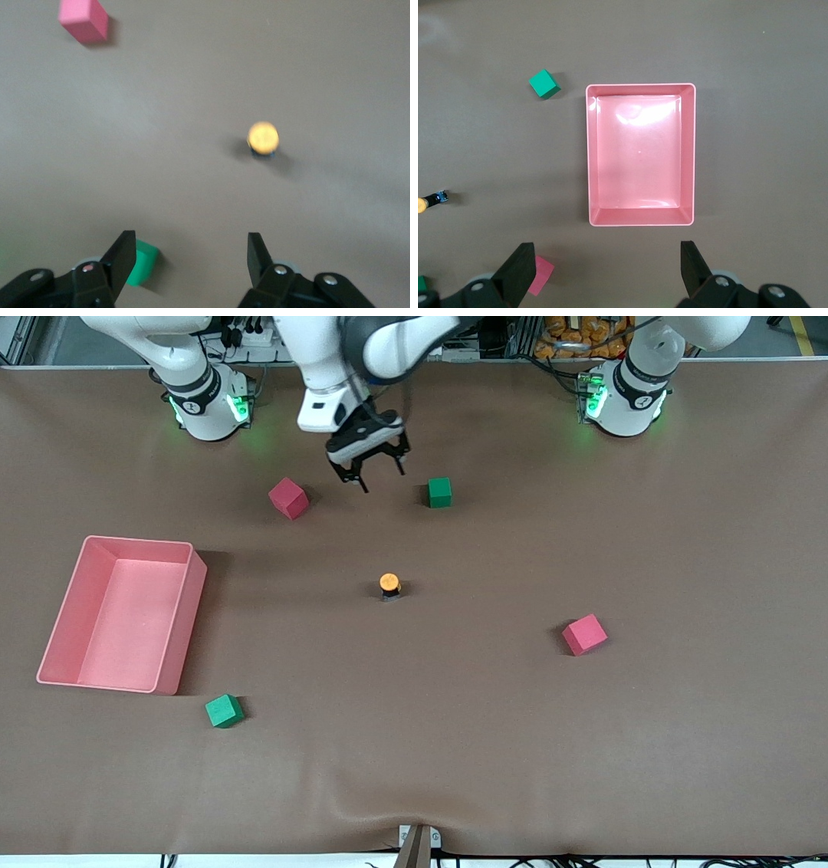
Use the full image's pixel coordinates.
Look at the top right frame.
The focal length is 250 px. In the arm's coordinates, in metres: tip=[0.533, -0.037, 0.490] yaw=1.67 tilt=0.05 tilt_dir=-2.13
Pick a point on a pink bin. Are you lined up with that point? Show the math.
Pink bin: at (641, 86)
Spot straight below the gripper: (626, 161)
Offset right in the image ≈ 0.039 m
Offset up in the image ≈ 0.178 m
Image right, in the arm's axes = (cos(yaw), sin(yaw)) = (cos(1.67), sin(1.67)) = (-0.099, 0.995)
Image up, in the arm's axes = (-sin(yaw), cos(yaw)) = (-0.995, -0.099)
Move = offset right × image right + offset up × image up = 0.039 × (-0.099, 0.995) + 0.178 × (-0.995, -0.099) = (-0.181, 0.021) m
New position = tip + move = (0.533, -0.037) + (-0.181, 0.021) = (0.352, -0.016) m
Length of the move = √((-0.181)² + 0.021²) = 0.182 m
Lined up (within 0.02 m)? 0.182 ≥ 0.02, so no
